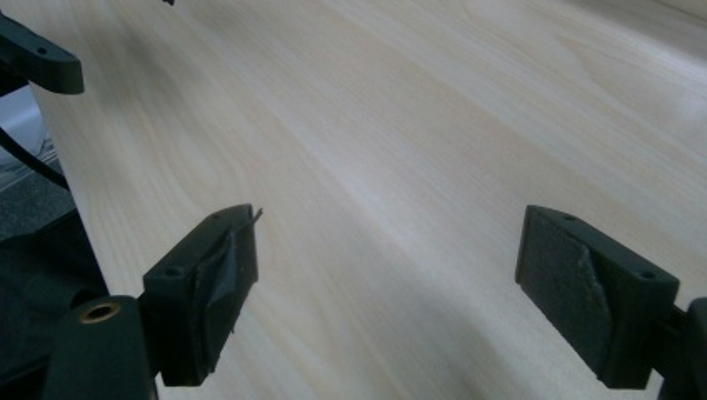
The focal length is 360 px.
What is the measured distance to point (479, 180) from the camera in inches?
6.33

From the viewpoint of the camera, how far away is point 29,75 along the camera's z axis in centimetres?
15.4

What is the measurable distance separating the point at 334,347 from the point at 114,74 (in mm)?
227

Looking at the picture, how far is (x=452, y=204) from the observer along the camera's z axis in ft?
0.515

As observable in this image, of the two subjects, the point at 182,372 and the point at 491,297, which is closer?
the point at 182,372

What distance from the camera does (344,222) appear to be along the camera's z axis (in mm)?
160

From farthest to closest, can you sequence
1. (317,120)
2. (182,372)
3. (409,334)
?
(317,120) → (409,334) → (182,372)

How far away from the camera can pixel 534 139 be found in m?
0.168

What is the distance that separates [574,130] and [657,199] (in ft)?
0.143

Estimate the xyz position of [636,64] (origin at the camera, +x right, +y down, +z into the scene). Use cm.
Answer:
(14.4, -6.9, 18.3)

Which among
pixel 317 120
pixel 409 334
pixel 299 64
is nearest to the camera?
pixel 409 334

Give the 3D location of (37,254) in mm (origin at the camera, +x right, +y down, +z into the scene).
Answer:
(-206, 36, 235)

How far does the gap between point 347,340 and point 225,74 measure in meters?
0.173

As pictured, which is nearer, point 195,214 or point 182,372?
point 182,372

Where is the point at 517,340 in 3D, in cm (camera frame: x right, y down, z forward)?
(5.8, 5.0, 12.7)

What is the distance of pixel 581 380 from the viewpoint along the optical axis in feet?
0.387

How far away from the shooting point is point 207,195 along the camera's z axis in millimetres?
177

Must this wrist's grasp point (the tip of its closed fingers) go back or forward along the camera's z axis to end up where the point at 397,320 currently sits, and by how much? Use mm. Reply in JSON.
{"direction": "forward", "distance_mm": 23}

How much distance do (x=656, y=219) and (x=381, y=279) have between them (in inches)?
4.37

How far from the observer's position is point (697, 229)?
0.452ft

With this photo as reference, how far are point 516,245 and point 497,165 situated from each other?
0.128 feet

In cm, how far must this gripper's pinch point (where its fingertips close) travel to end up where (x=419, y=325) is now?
4.8

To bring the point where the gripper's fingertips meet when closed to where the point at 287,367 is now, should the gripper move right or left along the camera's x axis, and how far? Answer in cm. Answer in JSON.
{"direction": "left", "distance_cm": 3.3}

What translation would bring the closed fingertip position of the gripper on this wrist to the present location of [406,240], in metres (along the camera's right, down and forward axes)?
(0.013, 0.011, 0.039)

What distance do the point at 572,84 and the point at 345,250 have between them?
14.2cm

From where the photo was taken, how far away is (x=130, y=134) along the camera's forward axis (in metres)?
0.206

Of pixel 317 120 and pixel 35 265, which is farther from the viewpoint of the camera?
pixel 35 265
